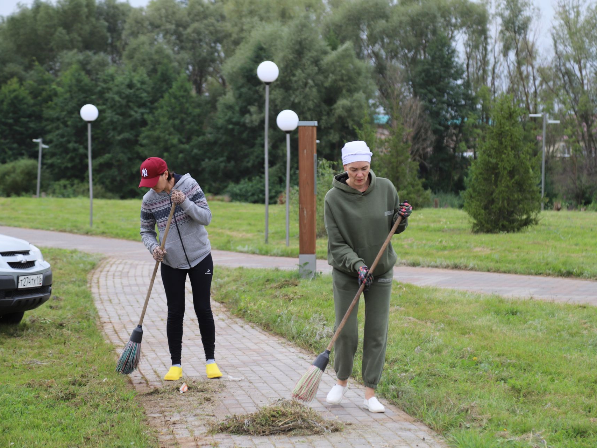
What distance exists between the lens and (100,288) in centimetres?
1022

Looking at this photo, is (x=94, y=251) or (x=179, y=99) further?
(x=179, y=99)

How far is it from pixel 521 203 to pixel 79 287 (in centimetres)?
1114

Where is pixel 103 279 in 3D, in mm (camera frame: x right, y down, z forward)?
(-3095, 881, 11129)

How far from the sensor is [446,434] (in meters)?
4.02

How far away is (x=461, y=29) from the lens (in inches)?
1976

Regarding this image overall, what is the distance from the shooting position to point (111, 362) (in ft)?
18.8

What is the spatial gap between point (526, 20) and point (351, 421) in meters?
47.3

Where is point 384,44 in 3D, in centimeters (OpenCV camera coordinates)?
(635, -1326, 5146)

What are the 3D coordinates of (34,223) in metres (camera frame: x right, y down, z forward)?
(-8.40, -0.03, 22.33)

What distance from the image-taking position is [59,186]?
161 ft

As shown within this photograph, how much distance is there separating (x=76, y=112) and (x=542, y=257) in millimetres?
45561

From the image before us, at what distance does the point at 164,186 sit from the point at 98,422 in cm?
177

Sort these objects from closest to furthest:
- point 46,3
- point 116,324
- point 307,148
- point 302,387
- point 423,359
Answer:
point 302,387 → point 423,359 → point 116,324 → point 307,148 → point 46,3

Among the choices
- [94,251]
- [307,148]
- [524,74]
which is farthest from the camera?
[524,74]

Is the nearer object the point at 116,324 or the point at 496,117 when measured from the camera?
the point at 116,324

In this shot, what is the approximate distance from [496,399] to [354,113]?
40.2m

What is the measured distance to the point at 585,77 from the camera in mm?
41776

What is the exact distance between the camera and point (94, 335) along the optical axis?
6.87 m

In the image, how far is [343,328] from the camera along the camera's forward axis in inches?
181

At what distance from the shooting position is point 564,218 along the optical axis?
21.7 meters

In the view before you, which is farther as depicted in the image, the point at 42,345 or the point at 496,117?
the point at 496,117

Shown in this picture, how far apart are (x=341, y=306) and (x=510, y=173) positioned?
13.5 metres
